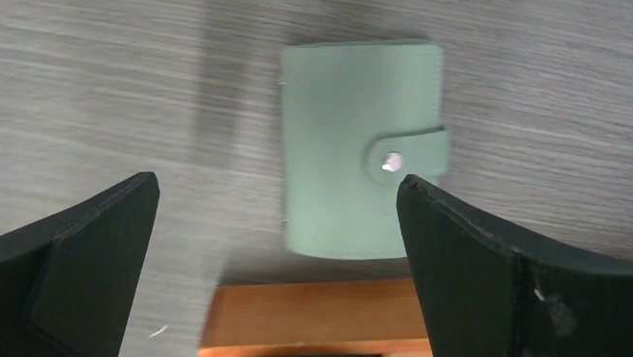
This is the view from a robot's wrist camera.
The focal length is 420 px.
Side to side, the width of the sage-green card holder is about 3.1 inches.
The distance between the camera and the sage-green card holder comes out to 7.7 inches.
